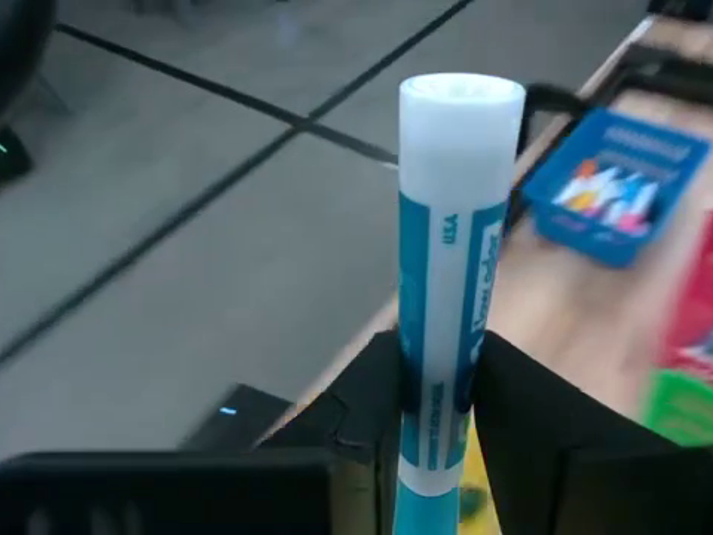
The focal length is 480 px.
### Please report the distance between the lens and the blue marker @ <452, 253>. A rough figure will do.
3 in

### What is the distance between the camera and the surface at <97, 159>? A rough figure will do.
91 in

### The surface at <343, 387> — depth? A rough figure will do.
3 in

